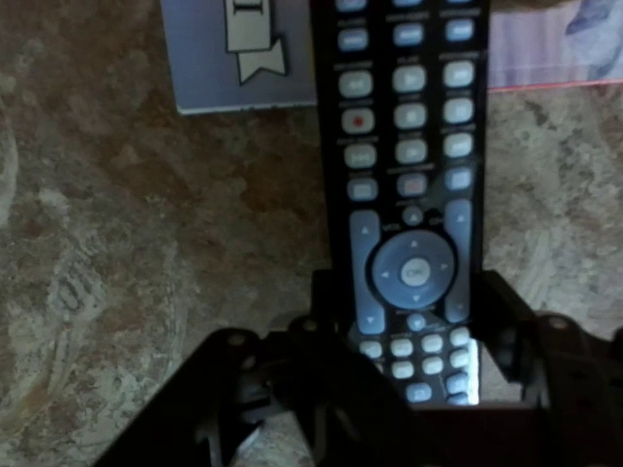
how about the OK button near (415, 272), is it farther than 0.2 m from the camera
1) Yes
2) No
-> 2
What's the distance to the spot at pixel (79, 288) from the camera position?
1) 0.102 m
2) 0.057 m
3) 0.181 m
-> 3
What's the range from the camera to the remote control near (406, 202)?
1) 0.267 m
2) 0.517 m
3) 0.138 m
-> 3
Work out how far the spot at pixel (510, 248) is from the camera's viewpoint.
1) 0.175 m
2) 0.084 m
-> 1
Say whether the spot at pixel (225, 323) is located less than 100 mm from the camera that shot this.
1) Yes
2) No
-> 2
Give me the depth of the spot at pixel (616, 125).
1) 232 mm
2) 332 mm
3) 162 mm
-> 3
